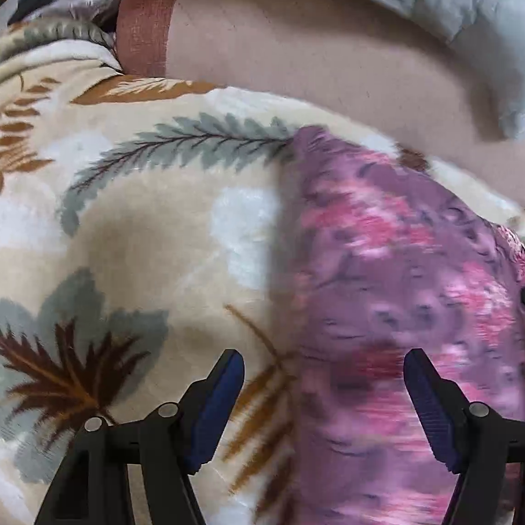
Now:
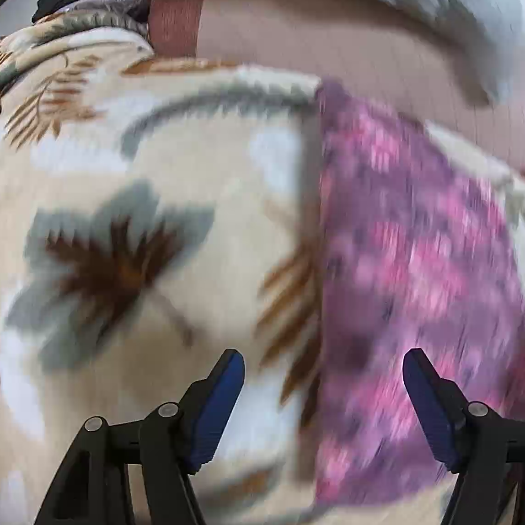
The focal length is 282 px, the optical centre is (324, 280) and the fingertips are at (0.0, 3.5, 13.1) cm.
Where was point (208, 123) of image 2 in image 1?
[164, 175]
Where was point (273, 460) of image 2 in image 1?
out of view
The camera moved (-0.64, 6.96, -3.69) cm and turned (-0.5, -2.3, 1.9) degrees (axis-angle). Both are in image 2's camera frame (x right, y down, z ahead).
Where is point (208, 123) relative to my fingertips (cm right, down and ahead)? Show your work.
Same point in image 1: (164, 175)
Lens distortion: too large to triangulate
Estimated depth ≈ 20.8 cm
Right of the camera ≈ -10.3 cm
Down from the camera ≈ -14.0 cm
From the fingertips = (right, down, depth) - fingertips = (-10.3, -14.0, 20.8) - (0.0, 3.5, 13.1) = (-10.3, -17.5, 7.7) cm
Between the fingers? no
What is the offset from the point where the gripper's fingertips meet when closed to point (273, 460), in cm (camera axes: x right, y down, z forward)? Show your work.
Same point in image 1: out of view, so can't triangulate
Estimated depth ≈ 14.4 cm
Right of the camera ≈ -3.1 cm
Down from the camera ≈ 10.9 cm
From the fingertips = (right, down, depth) - fingertips = (-3.1, 10.9, 14.4) - (0.0, 3.5, 13.1) = (-3.1, 7.4, 1.3) cm
Between the fingers? no
